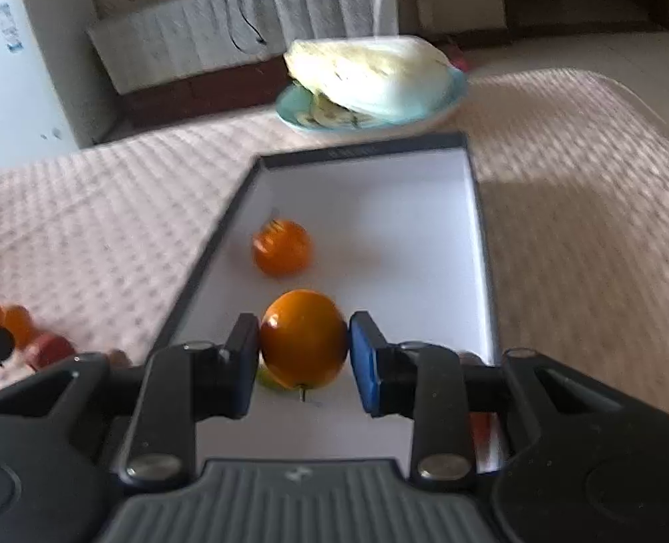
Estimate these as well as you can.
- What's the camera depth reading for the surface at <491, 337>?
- Approx. 0.228 meters
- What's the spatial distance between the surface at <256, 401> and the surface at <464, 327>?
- Approx. 0.123 meters
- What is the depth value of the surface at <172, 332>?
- Approx. 0.275 meters
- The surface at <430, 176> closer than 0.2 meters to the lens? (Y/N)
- N
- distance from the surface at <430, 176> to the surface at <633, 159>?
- Approx. 0.187 meters
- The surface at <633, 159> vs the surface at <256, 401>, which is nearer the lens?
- The surface at <256, 401>
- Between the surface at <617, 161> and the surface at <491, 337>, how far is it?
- Approx. 0.252 meters
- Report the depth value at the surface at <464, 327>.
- Approx. 0.278 meters
